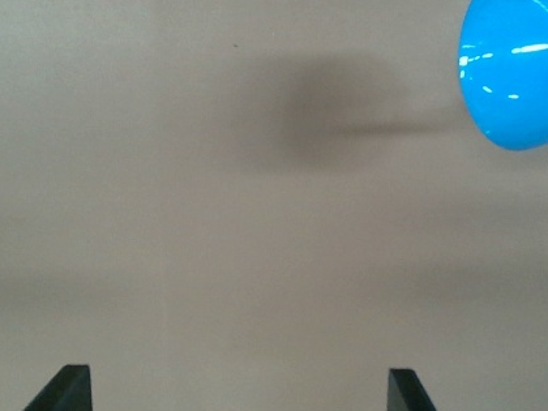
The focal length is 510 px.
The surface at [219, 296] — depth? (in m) ~0.592m
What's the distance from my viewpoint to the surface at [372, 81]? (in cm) ~53.4cm
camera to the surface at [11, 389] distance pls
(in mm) ~622mm
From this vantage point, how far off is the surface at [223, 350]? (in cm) ~60.7cm
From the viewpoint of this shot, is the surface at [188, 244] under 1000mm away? yes
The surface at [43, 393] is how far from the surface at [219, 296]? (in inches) ~18.2in
